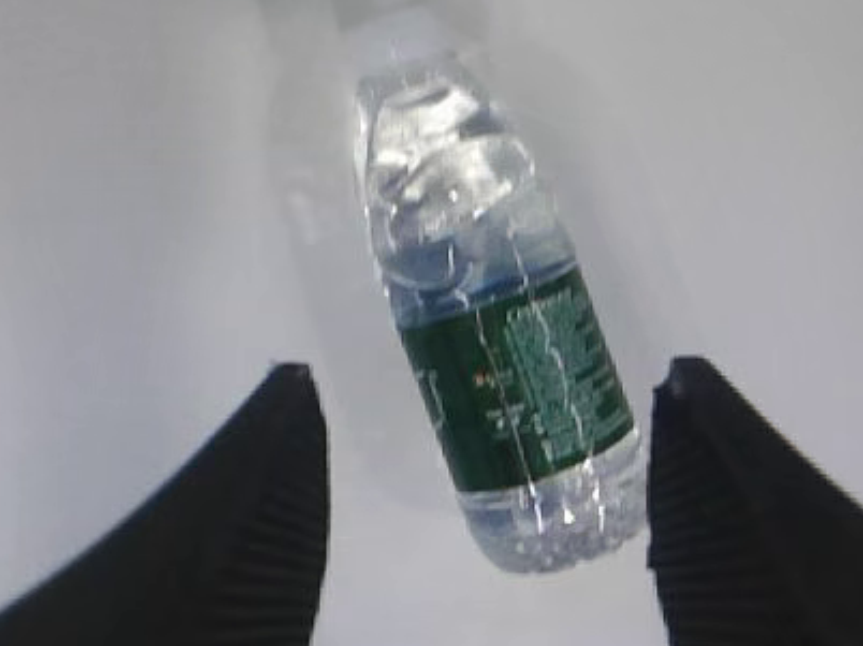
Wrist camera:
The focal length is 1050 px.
Input: How far forward until the jaws are level with the bottle at <529, 413>, in cm?
Output: 15.0
